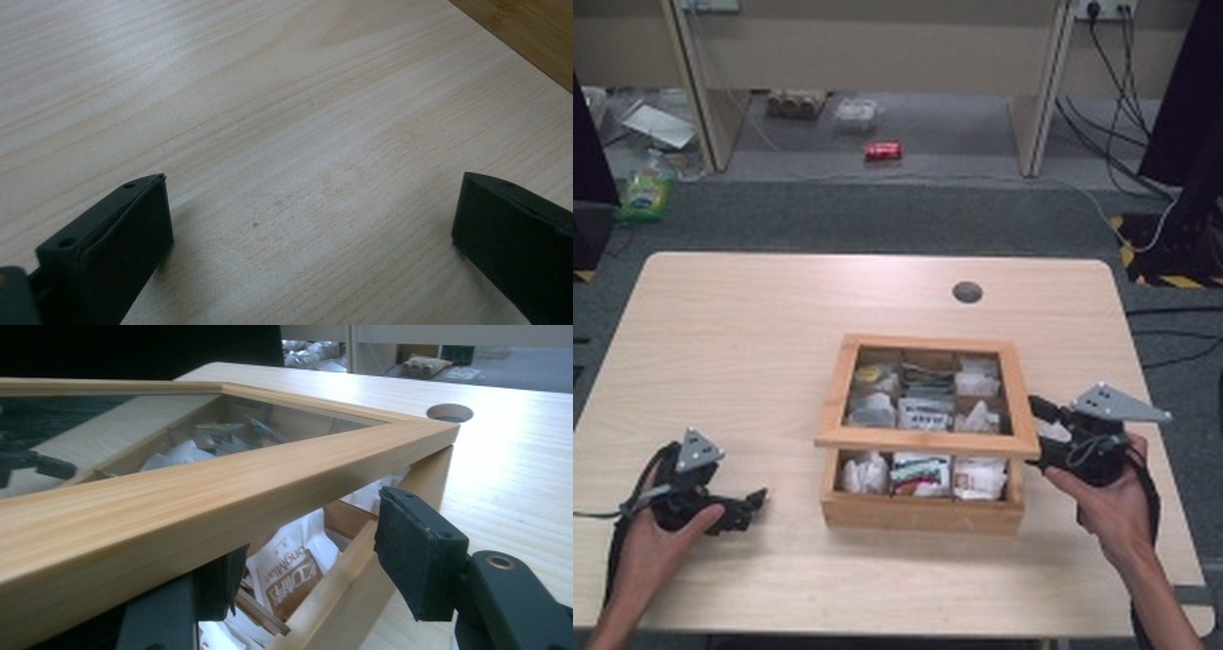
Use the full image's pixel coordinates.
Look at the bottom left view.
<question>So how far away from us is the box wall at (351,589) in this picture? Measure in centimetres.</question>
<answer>12.6</answer>
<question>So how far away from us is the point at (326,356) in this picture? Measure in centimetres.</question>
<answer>217.1</answer>
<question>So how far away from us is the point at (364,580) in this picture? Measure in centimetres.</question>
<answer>13.5</answer>
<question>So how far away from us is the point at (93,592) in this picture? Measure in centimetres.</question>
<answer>5.0</answer>
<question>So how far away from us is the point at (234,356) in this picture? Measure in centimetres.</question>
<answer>126.2</answer>
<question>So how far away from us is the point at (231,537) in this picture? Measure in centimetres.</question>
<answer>6.8</answer>
